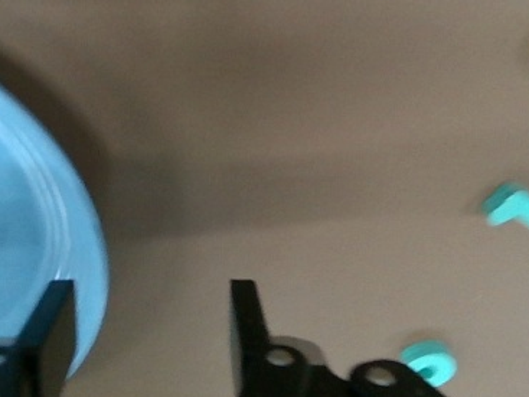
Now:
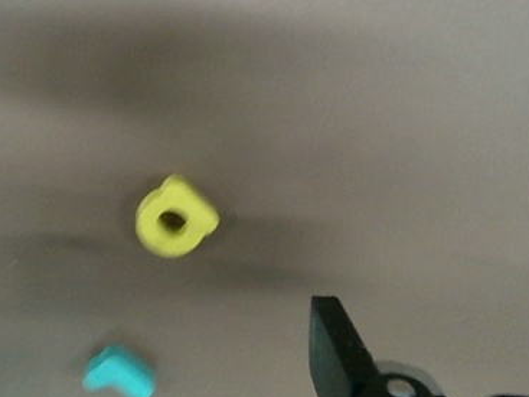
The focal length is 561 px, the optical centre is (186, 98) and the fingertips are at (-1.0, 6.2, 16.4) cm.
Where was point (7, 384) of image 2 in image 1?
[408, 235]
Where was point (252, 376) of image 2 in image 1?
out of view
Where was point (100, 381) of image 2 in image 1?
[504, 217]
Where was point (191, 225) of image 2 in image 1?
out of view
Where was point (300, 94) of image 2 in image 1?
out of view
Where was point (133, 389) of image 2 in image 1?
out of view
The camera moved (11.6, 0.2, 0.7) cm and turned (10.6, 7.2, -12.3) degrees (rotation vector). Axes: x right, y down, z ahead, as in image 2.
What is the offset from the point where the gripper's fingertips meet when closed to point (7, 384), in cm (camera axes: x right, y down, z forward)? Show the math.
In image 1: (408, 235)
Lens distortion: small
With the camera's turn undone = (408, 235) rotated by (-10.6, -7.2, 12.3) degrees = (297, 383)
Shift in x = 297 − 7 = 290 px
Pixels from centre = 297 − 186 = 111 px
Depth = (focal length × move right − pixels from centre × move ahead) / shift = (561 × 11.6 − 111 × 0.7) / 290 = (6507.6 − 77.7) / 290 = 6429.9 / 290 = 22.2 cm
Right of the camera = (x − centre x) × depth / focal length = (7 − 186) × 22.2 / 561 = -7.1 cm
Down from the camera = (y − centre y) × depth / focal length = (384 − 98) × 22.2 / 561 = 11.3 cm
Offset = (right, down, depth) − fingertips = (-7.1, 11.3, 22.2) − (-1.0, 6.2, 16.4) = (-6.1, 5.1, 5.8) cm
Between the fingers? no
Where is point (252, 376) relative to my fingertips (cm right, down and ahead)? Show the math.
In image 1: out of view, so can't triangulate
Depth by eye ≈ 22.8 cm
Right of the camera = (x − centre x) × depth / focal length = (252 − 186) × 22.8 / 561 = 2.7 cm
Down from the camera = (y − centre y) × depth / focal length = (376 − 98) × 22.8 / 561 = 11.3 cm
Offset = (right, down, depth) − fingertips = (2.7, 11.3, 22.8) − (-1.0, 6.2, 16.4) = (3.7, 5.1, 6.4) cm
Between the fingers? no
